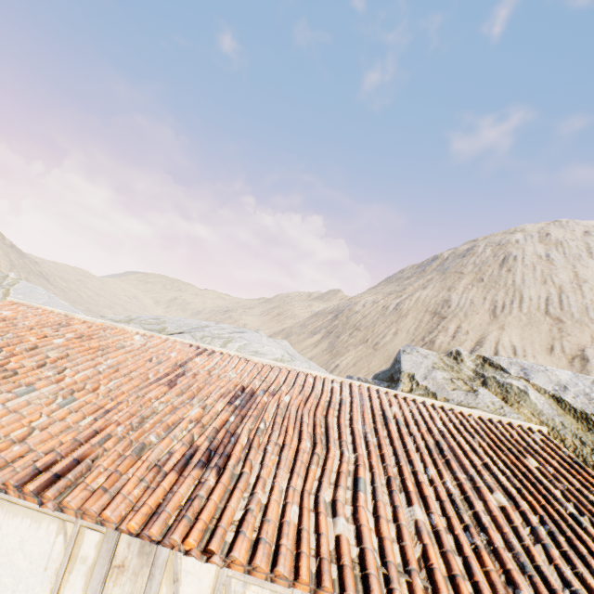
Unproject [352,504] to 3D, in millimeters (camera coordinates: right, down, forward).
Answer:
(583, 2188, 3133)

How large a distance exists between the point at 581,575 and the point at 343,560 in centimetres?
234

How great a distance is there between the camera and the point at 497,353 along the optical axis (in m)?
31.5

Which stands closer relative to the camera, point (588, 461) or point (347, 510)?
point (347, 510)

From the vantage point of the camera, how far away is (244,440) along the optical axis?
378 cm

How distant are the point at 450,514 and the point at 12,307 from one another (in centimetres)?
927

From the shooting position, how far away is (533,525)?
329cm

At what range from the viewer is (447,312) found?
1740 inches

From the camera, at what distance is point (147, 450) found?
332 centimetres

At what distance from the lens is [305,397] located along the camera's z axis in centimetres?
527

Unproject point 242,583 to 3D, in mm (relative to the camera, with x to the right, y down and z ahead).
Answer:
(-563, 2968, 3078)

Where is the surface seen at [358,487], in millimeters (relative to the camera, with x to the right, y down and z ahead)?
(691, 2136, 3326)

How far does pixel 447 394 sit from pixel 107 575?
12.5m

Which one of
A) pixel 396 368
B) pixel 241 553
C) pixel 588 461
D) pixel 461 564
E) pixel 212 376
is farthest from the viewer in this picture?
pixel 396 368

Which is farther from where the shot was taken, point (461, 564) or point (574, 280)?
point (574, 280)

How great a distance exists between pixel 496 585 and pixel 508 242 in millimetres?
71963

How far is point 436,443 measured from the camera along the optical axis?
4.64 m

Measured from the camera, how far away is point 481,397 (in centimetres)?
1198

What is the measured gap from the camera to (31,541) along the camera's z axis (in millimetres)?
3330

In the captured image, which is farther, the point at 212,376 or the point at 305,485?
the point at 212,376

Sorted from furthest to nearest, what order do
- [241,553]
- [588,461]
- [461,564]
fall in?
[588,461] > [461,564] > [241,553]

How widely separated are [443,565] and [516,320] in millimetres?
44152

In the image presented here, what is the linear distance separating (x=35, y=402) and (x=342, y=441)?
406 centimetres
